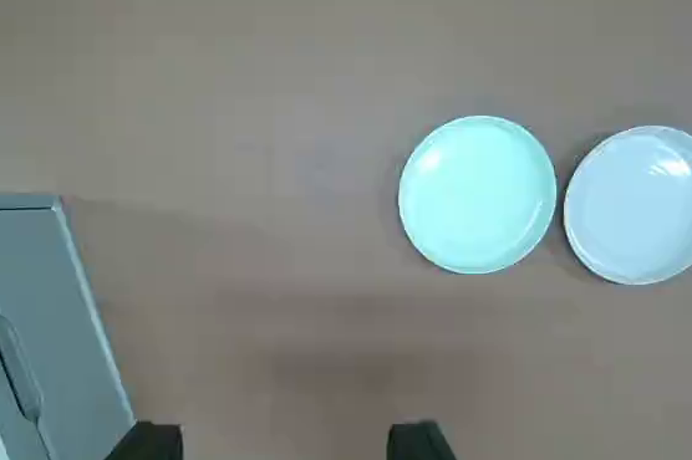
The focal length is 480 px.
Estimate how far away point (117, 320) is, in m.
0.621
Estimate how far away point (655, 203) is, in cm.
57.5
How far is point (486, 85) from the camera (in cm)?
56.5
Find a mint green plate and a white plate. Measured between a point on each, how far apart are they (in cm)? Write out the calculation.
Mint green plate: pixel (477, 197), depth ~ 58.2 cm
White plate: pixel (639, 205), depth ~ 57.6 cm
Offset across the image ~ 19.5 cm
Depth offset = 58.2 - 57.6 = 0.6 cm
Straight-line distance = sqrt(offset across the image**2 + depth offset**2) = sqrt(19.5**2 + 0.6**2) = 19.5 cm
